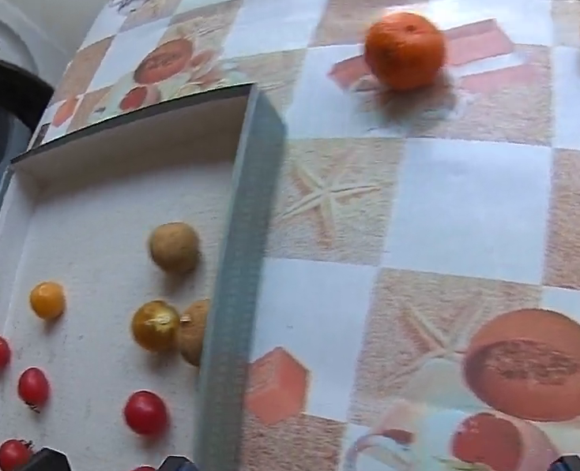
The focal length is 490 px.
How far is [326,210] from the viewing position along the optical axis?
217 millimetres

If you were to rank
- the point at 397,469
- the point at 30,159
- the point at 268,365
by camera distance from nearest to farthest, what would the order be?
the point at 397,469
the point at 268,365
the point at 30,159

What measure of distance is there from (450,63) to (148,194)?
174mm

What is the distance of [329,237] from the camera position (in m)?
0.211

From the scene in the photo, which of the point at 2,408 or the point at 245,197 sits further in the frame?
the point at 2,408

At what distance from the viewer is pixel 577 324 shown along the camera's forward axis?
153mm

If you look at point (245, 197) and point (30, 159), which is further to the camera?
point (30, 159)

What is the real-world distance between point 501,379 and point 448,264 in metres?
0.050

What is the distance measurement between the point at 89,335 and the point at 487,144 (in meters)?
0.221

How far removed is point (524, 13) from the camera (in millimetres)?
218

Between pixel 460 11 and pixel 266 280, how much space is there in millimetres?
176

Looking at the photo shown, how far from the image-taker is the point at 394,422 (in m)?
0.168

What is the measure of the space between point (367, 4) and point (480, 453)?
0.807ft

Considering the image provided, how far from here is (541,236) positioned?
0.172 m

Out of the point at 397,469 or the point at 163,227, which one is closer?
the point at 397,469

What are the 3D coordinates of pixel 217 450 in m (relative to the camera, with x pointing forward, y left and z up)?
(0.174, 0.030, -0.081)

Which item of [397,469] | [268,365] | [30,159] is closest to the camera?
[397,469]

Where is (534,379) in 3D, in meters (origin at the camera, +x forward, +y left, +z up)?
(0.152, -0.087, -0.050)

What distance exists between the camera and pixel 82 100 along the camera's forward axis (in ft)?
1.175

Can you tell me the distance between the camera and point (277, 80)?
265 mm

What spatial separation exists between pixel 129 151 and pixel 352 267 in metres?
0.163

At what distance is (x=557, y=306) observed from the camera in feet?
0.520

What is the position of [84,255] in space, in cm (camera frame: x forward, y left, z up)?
(27.5, 12.4, -0.7)
